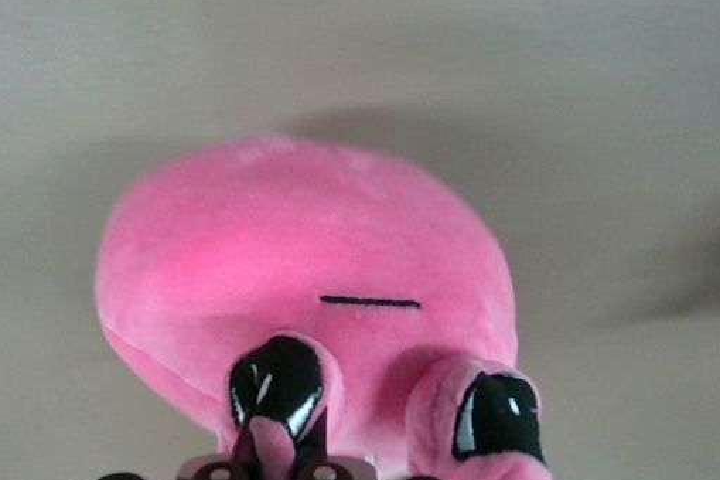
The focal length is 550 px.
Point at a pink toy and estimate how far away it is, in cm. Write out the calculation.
Position in the image: (285, 276)
Endpoints: (145, 380), (514, 316)
Apparent size = sqrt((514 - 145)**2 + (380 - 316)**2) = 375 px
Physical size ~ 18.0 cm
Depth = focal length * physical size / apparent size = 550 * 18.0 / 375 = 26.4 cm
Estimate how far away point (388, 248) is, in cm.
25.4
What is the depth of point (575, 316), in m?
0.453
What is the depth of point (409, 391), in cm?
22.9
